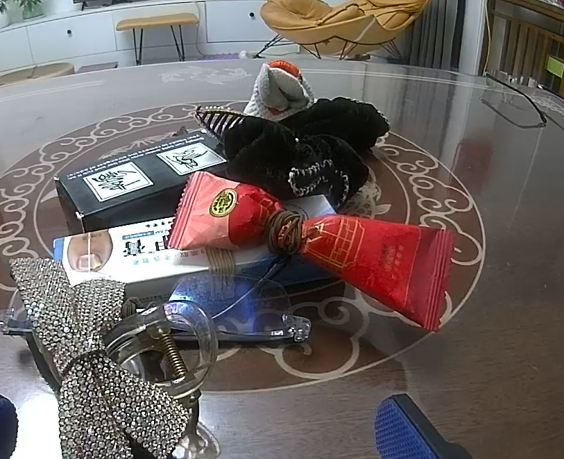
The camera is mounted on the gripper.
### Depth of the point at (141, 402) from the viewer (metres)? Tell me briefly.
0.108 m or so.

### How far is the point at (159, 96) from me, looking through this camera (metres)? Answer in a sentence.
Its depth is about 0.437 m.

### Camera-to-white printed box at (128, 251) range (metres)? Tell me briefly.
Estimated at 0.177 m.

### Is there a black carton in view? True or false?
True

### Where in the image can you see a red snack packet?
(314, 241)

